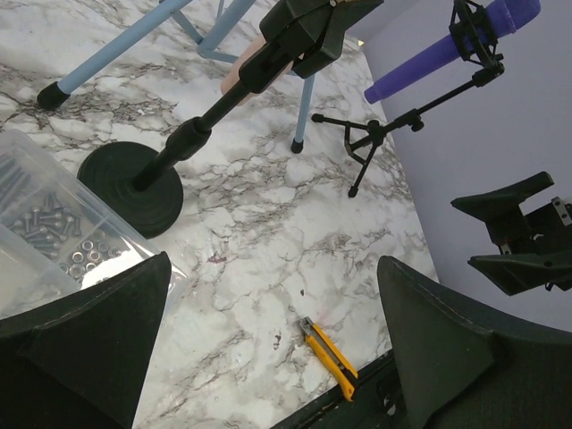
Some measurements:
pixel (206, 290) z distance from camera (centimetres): 40.8
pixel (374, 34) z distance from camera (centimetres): 92.7
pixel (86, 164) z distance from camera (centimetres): 34.4
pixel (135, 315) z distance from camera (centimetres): 11.5
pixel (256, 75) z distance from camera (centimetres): 21.8
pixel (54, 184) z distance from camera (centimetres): 29.6
